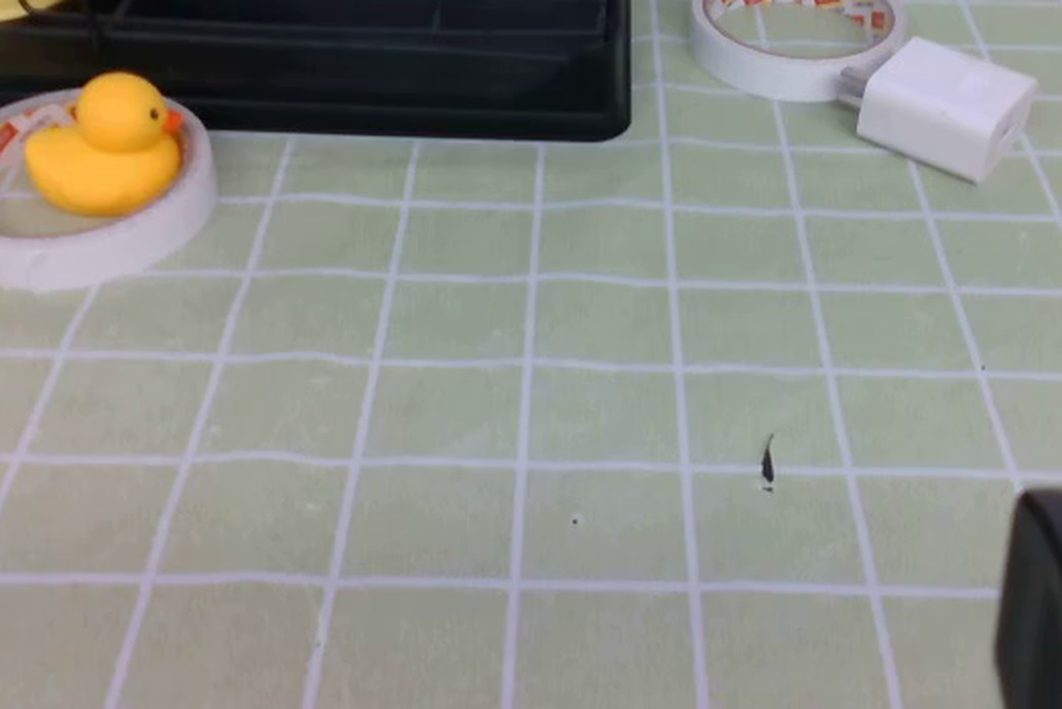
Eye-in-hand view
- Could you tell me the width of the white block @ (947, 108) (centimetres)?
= 6.3
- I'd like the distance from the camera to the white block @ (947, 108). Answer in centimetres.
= 48.0
